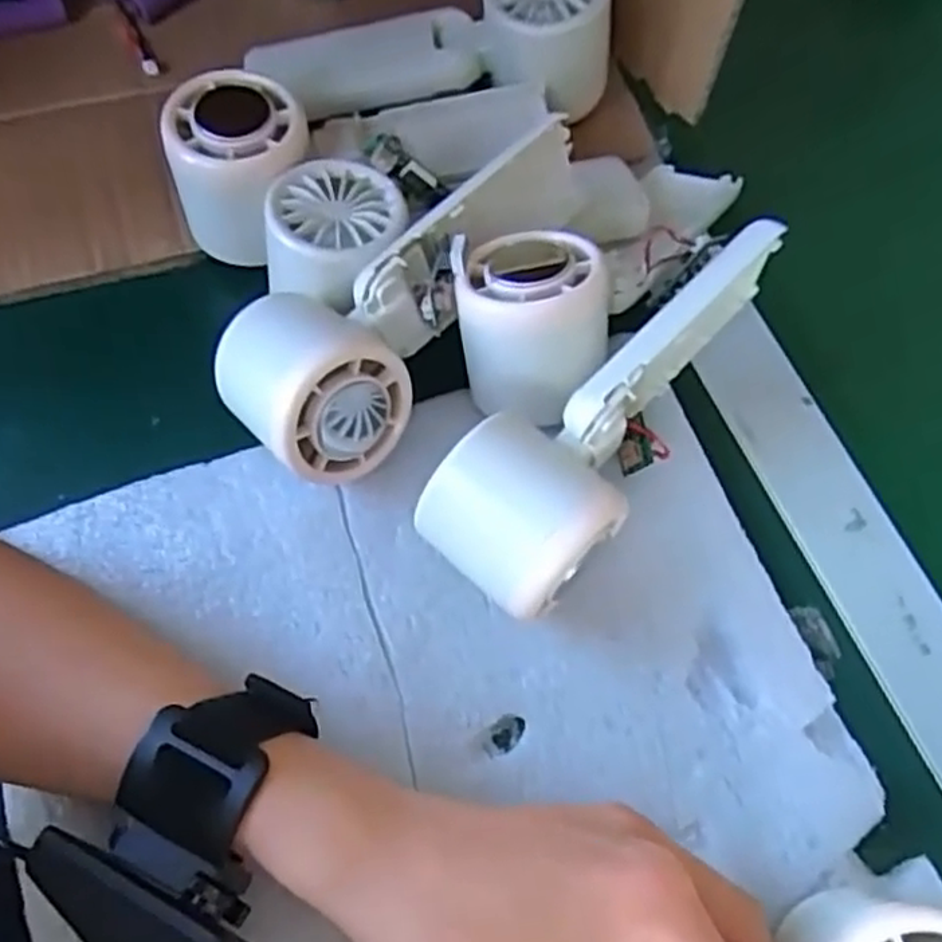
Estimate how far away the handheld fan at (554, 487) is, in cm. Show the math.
Endpoints: (777, 222), (461, 573)
Actual span ≈ 17.3 cm
Span in pixels = √((777 - 461)² + (573 - 222)²) = 472 px
Focal length ≈ 870 px
Depth = focal length × actual span / span in pixels = 870 × 17.3 / 472 = 31.9 cm
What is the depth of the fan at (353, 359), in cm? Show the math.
Endpoints: (567, 129), (259, 440)
Actual span ≈ 16.4 cm
Span in pixels = √((567 - 259)² + (440 - 129)²) = 438 px
Depth = focal length × actual span / span in pixels = 870 × 16.4 / 438 = 32.6 cm
